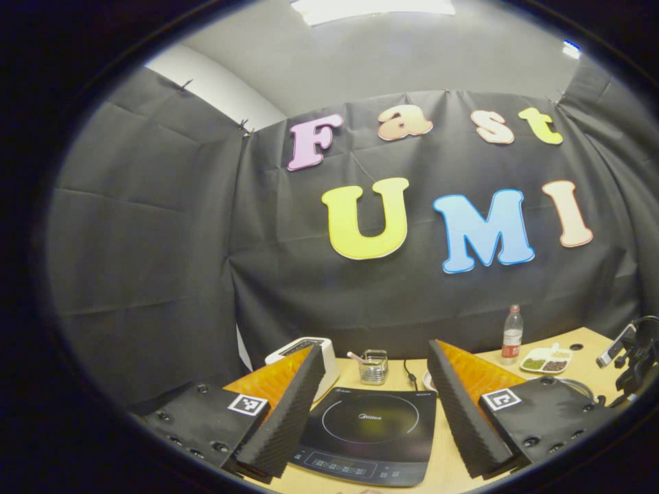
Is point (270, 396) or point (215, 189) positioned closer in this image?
point (270, 396)

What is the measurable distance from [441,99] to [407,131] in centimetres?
35.7

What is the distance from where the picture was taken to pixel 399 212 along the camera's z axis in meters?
0.809

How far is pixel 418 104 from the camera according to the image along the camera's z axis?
87.3 cm

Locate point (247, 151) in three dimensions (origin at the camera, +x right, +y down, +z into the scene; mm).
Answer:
(-556, -686, 1233)

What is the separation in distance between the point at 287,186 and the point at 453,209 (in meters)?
0.767

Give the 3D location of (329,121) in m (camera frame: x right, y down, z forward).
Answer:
(-0.035, -0.799, 1.055)

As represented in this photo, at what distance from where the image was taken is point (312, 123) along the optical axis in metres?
1.098

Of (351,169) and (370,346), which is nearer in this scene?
(370,346)

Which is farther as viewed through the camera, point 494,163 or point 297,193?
point 297,193

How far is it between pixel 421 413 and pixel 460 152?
3.488ft

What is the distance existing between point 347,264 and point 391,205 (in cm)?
31.7

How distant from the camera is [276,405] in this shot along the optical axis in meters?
0.074

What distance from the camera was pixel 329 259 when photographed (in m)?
0.882

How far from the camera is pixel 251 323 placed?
0.968 metres

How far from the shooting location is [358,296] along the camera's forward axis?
81.8 cm

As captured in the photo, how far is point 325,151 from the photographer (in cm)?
100.8

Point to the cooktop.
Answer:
(368,432)
